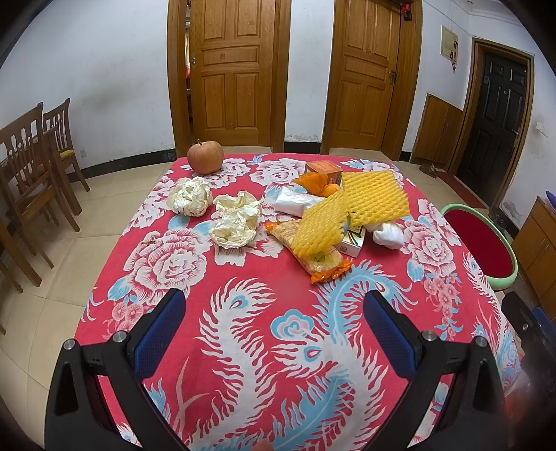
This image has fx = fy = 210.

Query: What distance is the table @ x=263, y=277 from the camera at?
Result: 21.7 cm
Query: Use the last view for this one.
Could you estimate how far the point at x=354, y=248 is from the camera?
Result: 23.3 cm
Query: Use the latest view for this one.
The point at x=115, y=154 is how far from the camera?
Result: 155.3 cm
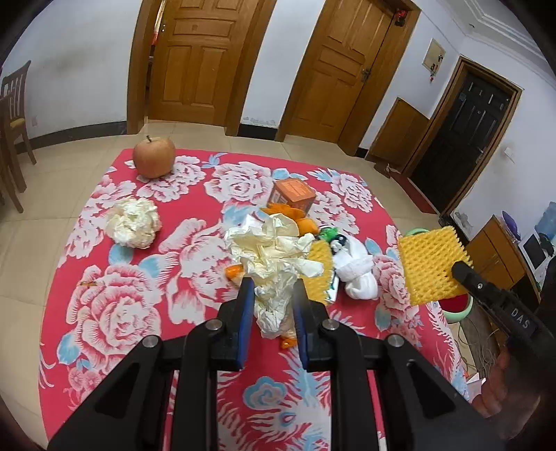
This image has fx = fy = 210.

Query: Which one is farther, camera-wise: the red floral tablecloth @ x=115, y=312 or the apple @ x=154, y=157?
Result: the apple
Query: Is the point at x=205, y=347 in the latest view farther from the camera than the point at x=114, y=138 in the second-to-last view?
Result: nope
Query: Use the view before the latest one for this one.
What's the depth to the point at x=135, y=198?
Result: 131.7 cm
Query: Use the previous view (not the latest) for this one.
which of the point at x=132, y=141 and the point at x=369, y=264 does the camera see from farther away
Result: the point at x=132, y=141
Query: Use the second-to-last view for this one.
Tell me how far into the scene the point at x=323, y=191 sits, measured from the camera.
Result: 28.5 cm
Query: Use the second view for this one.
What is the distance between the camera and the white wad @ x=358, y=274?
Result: 21.8 cm
